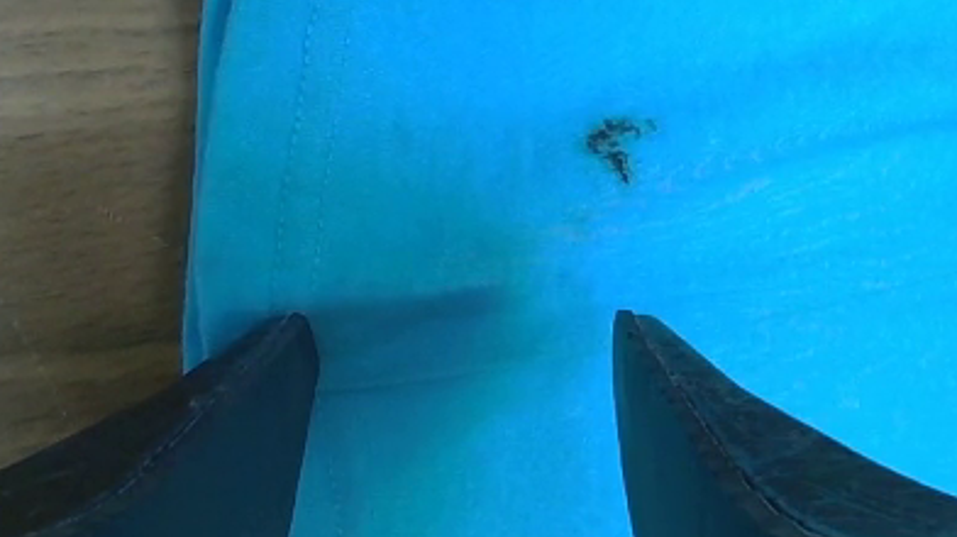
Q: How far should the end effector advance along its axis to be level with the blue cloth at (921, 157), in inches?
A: Close to 2.0 inches.
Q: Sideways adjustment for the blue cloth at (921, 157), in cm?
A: Estimate: 9.2 centimetres to the right.
